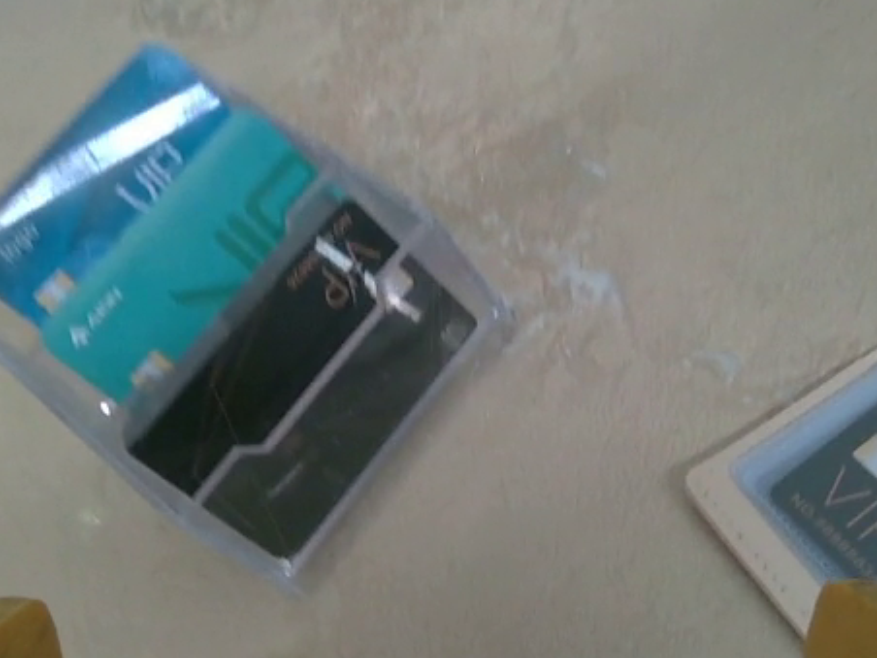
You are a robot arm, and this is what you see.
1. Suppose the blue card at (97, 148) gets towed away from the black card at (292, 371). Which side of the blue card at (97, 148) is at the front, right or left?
left
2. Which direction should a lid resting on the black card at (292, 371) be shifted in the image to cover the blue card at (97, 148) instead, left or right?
left
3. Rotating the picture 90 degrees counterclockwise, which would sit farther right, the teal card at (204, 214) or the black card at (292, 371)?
the black card
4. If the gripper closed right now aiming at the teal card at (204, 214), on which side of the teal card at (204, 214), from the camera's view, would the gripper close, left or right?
right
